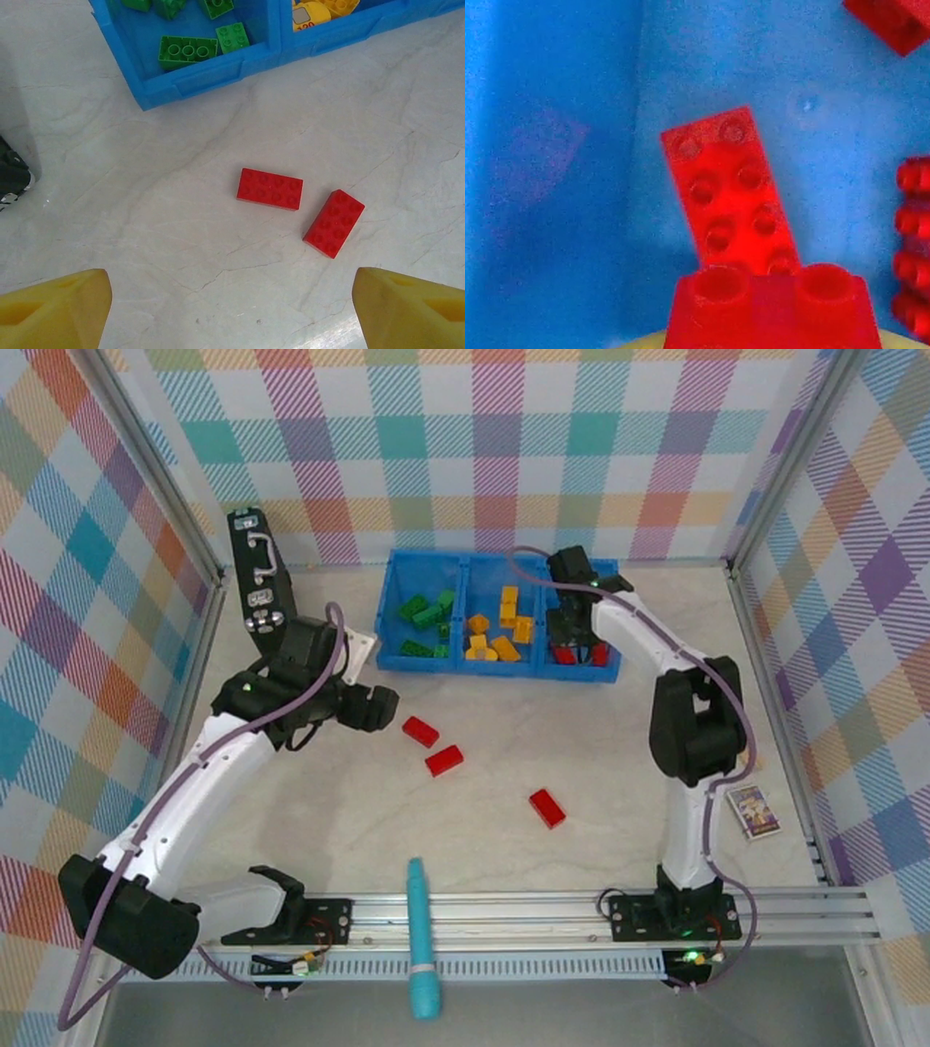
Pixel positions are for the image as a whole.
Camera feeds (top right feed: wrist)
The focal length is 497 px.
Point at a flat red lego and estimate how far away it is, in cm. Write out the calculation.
Position in the image: (736, 190)
Opposite edges: (685, 215), (776, 186)
Apparent size = sqrt((776 - 685)^2 + (215 - 186)^2) = 96 px
Actual size ≈ 3.1 cm
Depth = focal length * actual size / apparent size = 497 * 3.1 / 96 = 16.0 cm
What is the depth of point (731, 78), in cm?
18.5
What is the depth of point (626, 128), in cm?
16.7
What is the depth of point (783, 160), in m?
0.186
